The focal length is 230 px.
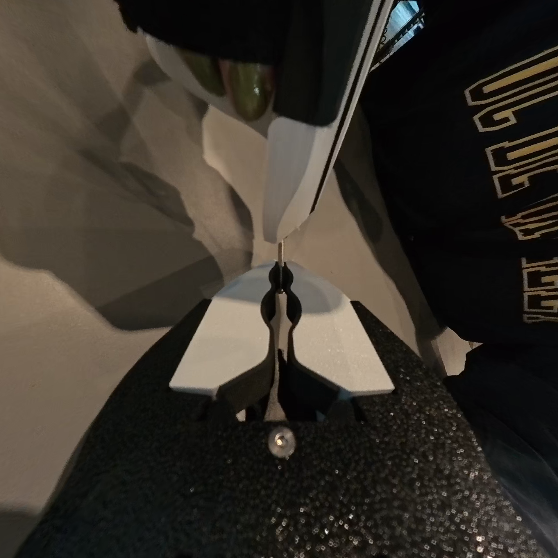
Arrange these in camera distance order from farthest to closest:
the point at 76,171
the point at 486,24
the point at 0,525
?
the point at 486,24
the point at 76,171
the point at 0,525

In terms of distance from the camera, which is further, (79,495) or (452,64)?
(452,64)

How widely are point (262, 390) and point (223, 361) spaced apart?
16 mm

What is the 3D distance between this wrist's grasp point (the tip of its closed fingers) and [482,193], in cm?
20.9

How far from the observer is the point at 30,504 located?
2.81 inches

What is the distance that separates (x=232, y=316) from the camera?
8.7cm

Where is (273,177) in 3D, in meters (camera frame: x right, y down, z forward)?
(-0.002, -0.031, 0.072)

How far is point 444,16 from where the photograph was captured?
215mm

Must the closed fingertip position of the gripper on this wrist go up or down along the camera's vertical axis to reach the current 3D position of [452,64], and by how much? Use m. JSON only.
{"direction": "up", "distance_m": 0.184}

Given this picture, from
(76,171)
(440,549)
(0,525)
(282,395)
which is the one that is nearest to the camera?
(440,549)

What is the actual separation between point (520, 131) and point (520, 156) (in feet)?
0.063

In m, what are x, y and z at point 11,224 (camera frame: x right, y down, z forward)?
(-0.096, -0.019, 0.084)

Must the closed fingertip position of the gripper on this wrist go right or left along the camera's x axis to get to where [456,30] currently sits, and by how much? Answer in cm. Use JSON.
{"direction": "right", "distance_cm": 15.6}

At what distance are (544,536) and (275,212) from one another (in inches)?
9.18

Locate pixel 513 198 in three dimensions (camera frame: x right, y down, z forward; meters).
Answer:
(0.201, -0.069, 0.200)

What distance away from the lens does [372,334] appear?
81mm

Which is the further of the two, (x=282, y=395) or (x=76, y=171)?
(x=282, y=395)

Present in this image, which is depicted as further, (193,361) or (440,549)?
(193,361)

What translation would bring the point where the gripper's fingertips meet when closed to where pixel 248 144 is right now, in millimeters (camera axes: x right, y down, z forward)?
(-23, -91, 30)

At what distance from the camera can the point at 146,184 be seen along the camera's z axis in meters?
0.119

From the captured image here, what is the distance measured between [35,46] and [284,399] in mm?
208

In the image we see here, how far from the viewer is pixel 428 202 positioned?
253 mm

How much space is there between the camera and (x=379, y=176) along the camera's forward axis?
309mm

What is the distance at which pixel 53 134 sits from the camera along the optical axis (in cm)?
9.9

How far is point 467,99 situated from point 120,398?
1.029 feet

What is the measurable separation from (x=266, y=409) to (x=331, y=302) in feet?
0.254

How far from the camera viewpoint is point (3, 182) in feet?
0.280
